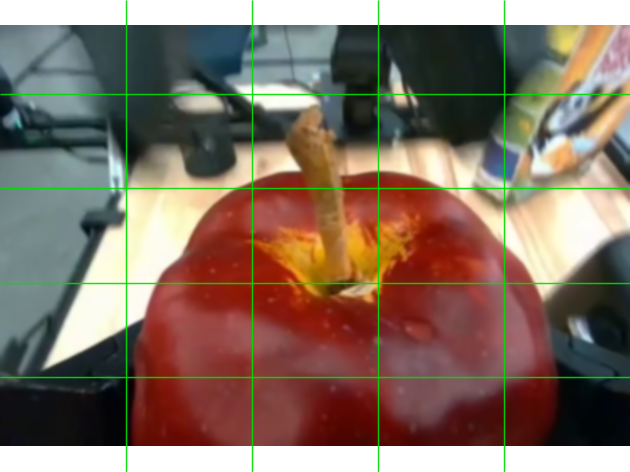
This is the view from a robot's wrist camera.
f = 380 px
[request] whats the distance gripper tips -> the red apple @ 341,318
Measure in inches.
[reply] 2.0 inches
